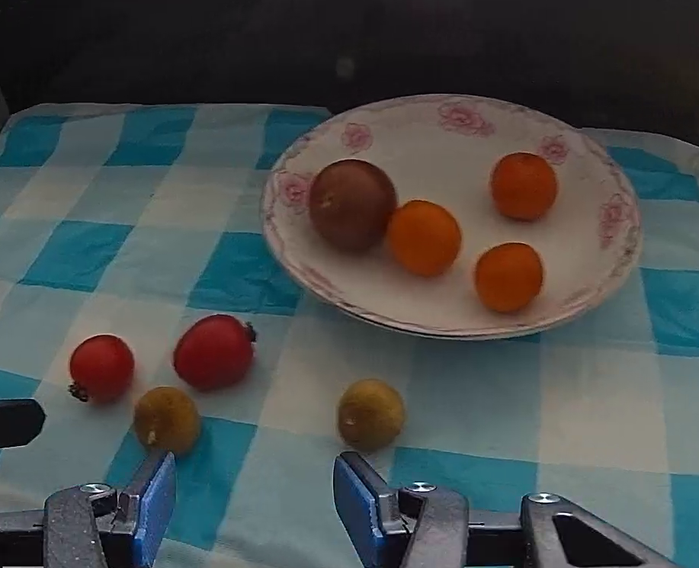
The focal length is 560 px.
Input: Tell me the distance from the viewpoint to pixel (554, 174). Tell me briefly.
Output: Looks like 26.6 cm.
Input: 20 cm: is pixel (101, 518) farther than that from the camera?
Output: no
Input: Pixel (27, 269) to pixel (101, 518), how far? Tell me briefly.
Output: approx 25.7 cm
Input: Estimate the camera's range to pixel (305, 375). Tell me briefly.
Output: Roughly 23.3 cm.
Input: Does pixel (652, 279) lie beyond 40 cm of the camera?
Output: no
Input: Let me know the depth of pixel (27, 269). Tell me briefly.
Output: Around 29.1 cm.
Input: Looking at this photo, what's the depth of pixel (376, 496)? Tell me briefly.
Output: Depth: 10.2 cm.
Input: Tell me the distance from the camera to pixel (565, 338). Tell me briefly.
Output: 23.3 cm.
